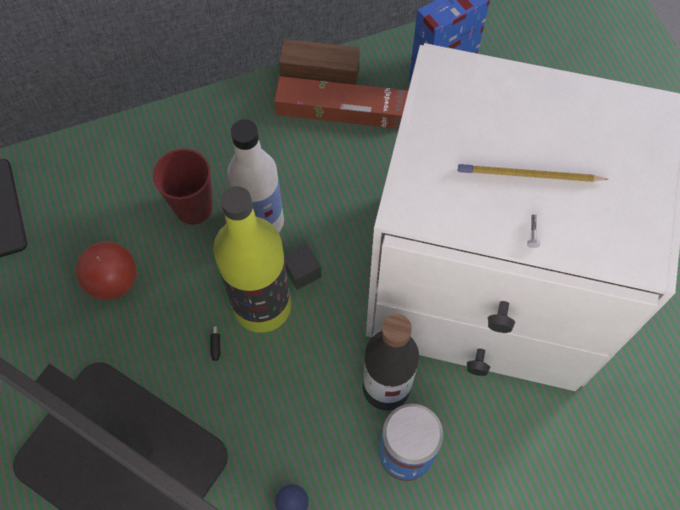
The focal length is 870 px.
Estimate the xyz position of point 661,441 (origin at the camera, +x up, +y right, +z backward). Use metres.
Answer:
(-0.228, 0.393, -1.060)

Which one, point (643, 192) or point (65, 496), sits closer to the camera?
point (643, 192)

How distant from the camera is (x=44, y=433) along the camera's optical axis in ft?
3.464

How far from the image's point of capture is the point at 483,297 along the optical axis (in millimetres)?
875

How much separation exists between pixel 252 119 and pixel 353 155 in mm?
156

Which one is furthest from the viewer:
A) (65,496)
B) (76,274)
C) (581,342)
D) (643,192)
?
(76,274)

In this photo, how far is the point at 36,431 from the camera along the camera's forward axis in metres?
1.057

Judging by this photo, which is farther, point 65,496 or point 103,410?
point 65,496

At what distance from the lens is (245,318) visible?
1076mm

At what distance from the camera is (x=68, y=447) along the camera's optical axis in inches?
41.30

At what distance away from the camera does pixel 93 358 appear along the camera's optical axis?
1104 mm

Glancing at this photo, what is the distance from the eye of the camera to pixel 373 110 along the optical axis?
1207mm

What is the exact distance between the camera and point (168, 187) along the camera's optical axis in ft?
3.769

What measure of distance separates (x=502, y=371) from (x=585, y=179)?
1.072 ft

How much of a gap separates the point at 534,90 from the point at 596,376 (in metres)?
0.406

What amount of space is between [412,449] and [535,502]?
0.658ft

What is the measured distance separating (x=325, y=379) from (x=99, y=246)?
13.05 inches

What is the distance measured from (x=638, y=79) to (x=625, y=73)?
0.021m

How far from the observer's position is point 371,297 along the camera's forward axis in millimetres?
982

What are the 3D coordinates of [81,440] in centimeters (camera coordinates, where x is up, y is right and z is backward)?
(-22.5, -31.4, -105.2)

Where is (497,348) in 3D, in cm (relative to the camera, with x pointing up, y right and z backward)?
(-10.7, 18.2, -100.1)

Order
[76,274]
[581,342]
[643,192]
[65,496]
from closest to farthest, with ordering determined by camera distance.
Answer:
[643,192] → [581,342] → [65,496] → [76,274]
